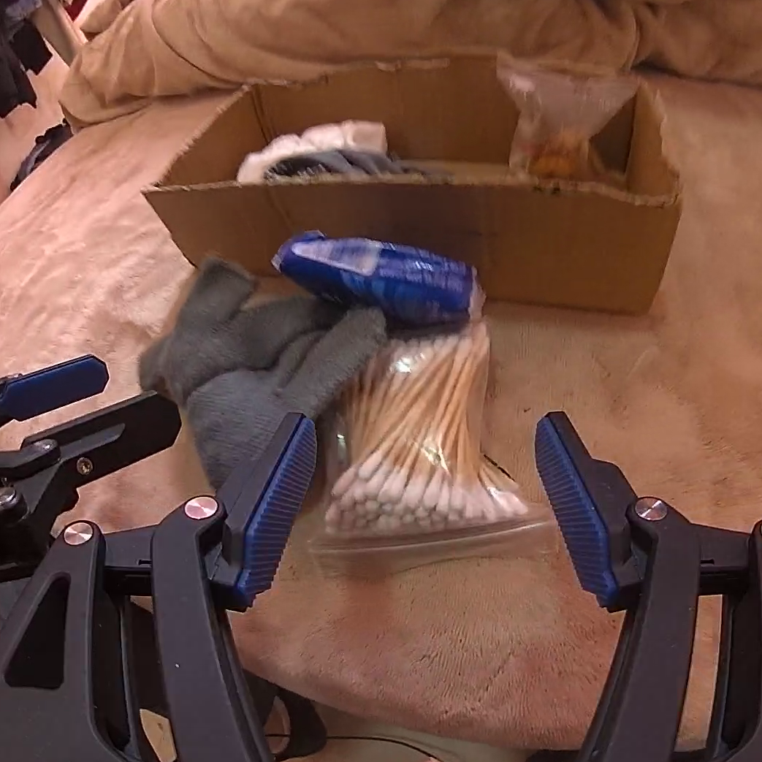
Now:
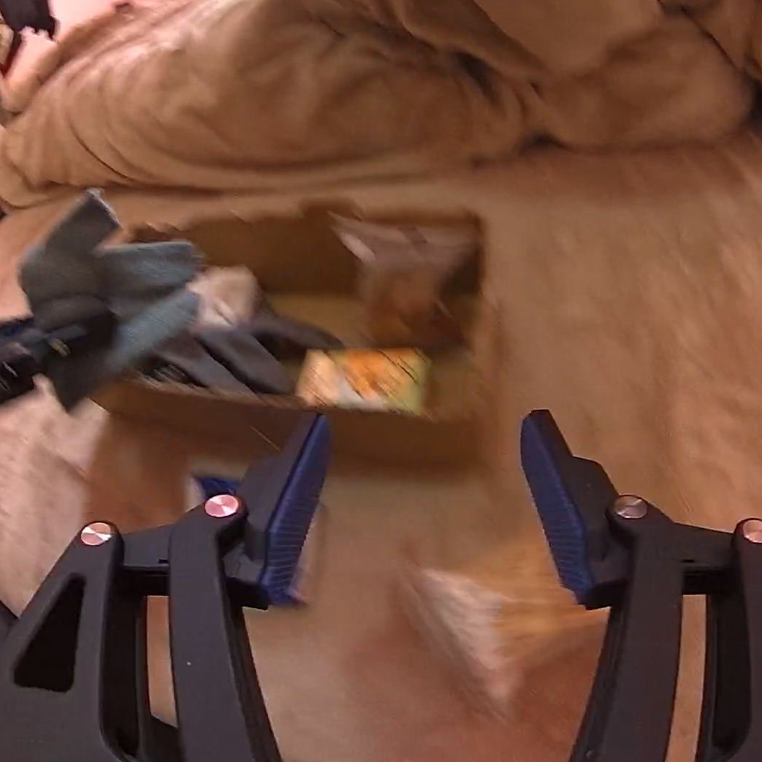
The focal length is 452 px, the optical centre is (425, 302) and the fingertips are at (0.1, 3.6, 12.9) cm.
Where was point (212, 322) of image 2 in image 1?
[347, 149]
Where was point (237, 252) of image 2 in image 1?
[370, 107]
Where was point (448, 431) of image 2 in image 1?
[650, 221]
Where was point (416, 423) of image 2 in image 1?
[613, 206]
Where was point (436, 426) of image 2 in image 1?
[638, 211]
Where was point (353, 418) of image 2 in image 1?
[529, 205]
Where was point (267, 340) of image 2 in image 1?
[409, 168]
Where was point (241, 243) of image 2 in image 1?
[376, 97]
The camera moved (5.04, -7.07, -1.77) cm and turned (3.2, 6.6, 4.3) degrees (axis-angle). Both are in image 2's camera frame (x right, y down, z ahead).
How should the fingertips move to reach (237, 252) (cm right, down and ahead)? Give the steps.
Match in image 1: (370, 107)
Lens distortion: too large to triangulate
Depth: about 28.2 cm
Right of the camera: about -12.5 cm
Down from the camera: about -3.3 cm
From the fingertips = (right, down, depth) - fingertips = (-12.5, -3.3, 28.2) - (0.1, 3.6, 12.9) = (-12.6, -6.9, 15.3) cm
Between the fingers? no
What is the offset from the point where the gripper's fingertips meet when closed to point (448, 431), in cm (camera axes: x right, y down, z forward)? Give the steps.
Match in image 1: (650, 221)
Lens distortion: large, but it has little effect on this depth
With the camera's turn undone = (650, 221) rotated by (-3.2, -6.6, -4.3) degrees = (581, 236)
Disparity in y = 236 - 431 = -195 px
Pixels from centre = 236 - 302 = -66 px
Depth = (focal length * move down - pixels from centre * move ahead) / disparity = (452 * (-7.07) - (-66) * (-1.77)) / (-195) = (-3195.64 - 116.82) / (-195) = -3312.46 / (-195) = 17.0 cm
Right of the camera: about 0.9 cm
Down from the camera: about 5.0 cm
From the fingertips = (right, down, depth) - fingertips = (0.9, 5.0, 17.0) - (0.1, 3.6, 12.9) = (0.8, 1.4, 4.1) cm
Between the fingers? no
